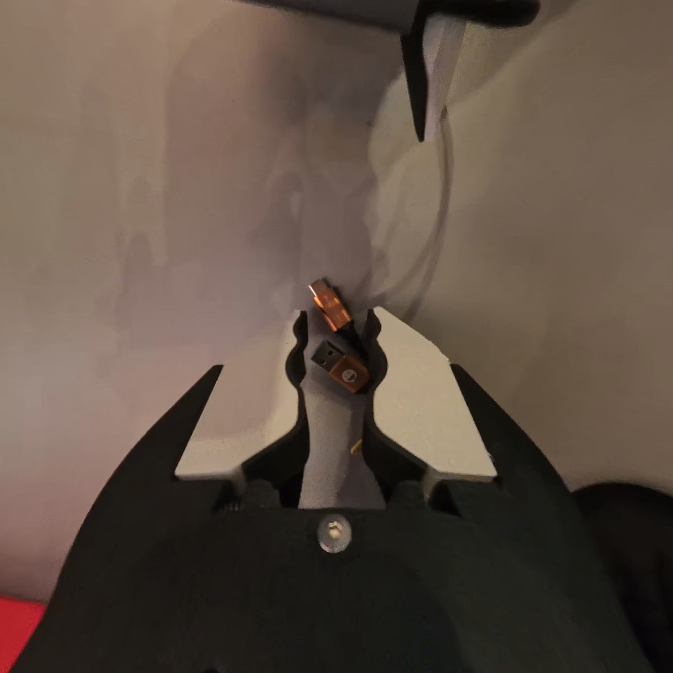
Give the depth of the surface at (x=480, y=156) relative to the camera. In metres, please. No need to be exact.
The depth is 0.14 metres.
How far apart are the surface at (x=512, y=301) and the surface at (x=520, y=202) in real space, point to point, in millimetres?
They're about 48 millimetres apart.
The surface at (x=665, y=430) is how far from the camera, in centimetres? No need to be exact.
Depth: 14 centimetres.
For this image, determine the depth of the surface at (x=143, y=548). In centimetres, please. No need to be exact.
Approximately 5 centimetres.
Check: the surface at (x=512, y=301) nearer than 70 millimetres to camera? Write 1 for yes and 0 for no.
0
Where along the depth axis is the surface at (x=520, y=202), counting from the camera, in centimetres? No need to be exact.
14 centimetres.
